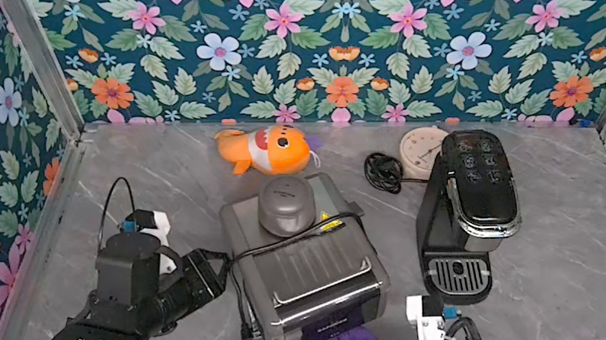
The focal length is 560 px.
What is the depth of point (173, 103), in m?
1.22
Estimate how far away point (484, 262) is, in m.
0.99
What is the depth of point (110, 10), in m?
1.04
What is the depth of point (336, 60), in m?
1.13
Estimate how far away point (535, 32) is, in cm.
108.9
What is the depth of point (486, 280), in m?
0.97
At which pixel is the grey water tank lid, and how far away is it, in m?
(286, 202), 0.705 m
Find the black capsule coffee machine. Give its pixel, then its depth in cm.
(468, 198), 82.0 cm
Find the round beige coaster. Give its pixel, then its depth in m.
(419, 147), 1.154 m
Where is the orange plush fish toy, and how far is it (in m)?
(278, 150), 1.068 m
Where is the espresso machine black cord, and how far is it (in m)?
(360, 227), 0.760 m
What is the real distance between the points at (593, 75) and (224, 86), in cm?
77.5
